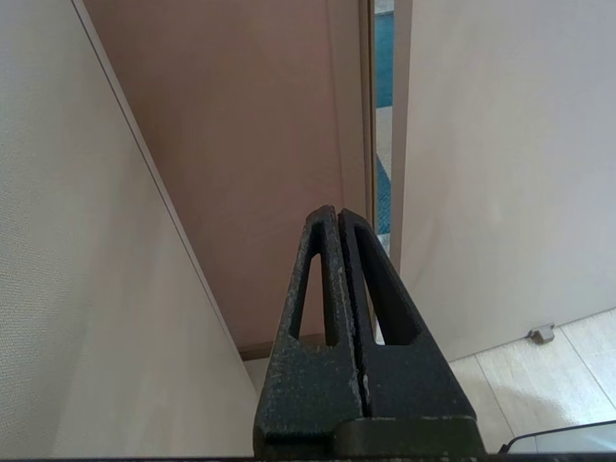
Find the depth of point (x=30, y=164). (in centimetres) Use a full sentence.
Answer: The distance from the camera to point (x=30, y=164) is 27.1 centimetres.
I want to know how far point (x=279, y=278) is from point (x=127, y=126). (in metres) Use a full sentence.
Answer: The segment joining point (x=279, y=278) and point (x=127, y=126) has a length of 0.474 metres.
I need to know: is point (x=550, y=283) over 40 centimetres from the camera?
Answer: yes
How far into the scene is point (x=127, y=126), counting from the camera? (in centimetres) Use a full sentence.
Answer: Point (x=127, y=126) lies at roughly 44.2 centimetres from the camera.
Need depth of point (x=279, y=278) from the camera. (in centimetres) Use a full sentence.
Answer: The estimated depth of point (x=279, y=278) from the camera is 84.5 centimetres.
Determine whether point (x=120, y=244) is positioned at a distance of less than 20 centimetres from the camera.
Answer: no
